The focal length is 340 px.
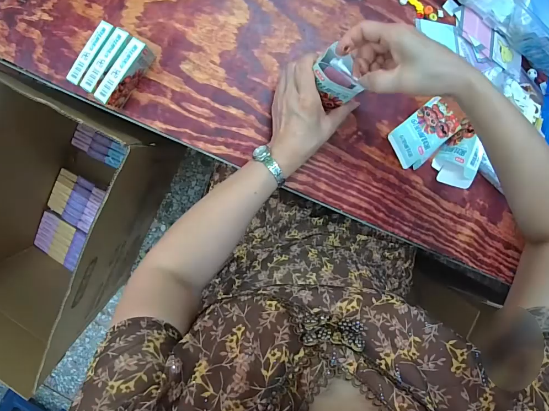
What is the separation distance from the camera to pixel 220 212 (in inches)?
14.43

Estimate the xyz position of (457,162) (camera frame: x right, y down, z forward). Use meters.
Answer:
(0.278, -0.057, 0.460)

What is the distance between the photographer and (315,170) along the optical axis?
1.563 feet

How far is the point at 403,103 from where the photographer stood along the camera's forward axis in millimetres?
486

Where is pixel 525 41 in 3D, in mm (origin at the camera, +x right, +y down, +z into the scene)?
(497, -291, 464)

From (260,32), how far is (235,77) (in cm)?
7.7

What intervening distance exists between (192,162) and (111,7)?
2.250 feet

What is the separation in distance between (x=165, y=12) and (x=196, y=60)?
94 mm

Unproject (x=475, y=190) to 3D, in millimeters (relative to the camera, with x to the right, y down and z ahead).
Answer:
(354, -16, 524)

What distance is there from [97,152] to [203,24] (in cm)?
67.7

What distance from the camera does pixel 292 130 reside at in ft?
1.30

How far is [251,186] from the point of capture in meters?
0.39

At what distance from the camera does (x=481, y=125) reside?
28.4cm

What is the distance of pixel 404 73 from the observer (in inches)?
11.27

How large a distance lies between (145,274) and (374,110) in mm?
386

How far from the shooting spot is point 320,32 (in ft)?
1.49

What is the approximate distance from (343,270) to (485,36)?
0.50 m

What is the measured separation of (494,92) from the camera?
257 mm
